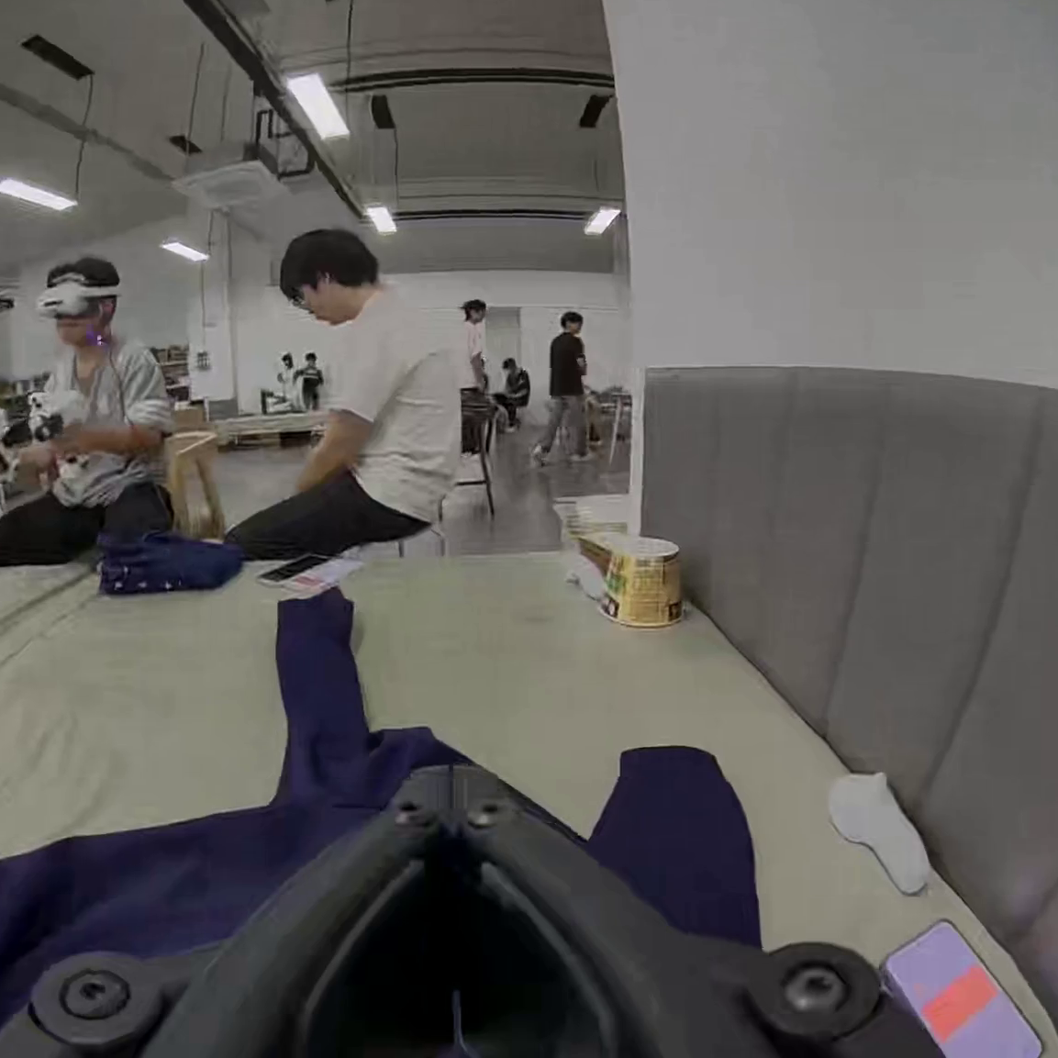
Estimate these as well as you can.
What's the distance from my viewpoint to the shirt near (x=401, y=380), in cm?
111 cm

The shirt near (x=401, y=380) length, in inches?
19 in

